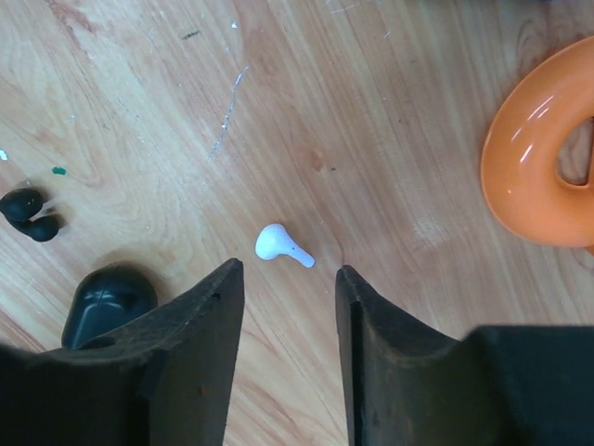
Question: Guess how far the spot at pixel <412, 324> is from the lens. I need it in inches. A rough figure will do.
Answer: 3 in

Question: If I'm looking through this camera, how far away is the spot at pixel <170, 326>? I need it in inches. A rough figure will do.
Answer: 3 in

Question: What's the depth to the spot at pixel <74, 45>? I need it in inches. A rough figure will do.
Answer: 6 in

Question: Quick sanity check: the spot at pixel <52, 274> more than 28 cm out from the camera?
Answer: No

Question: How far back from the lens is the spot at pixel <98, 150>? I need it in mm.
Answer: 177 mm

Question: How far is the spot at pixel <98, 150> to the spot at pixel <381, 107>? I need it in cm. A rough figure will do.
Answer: 13 cm

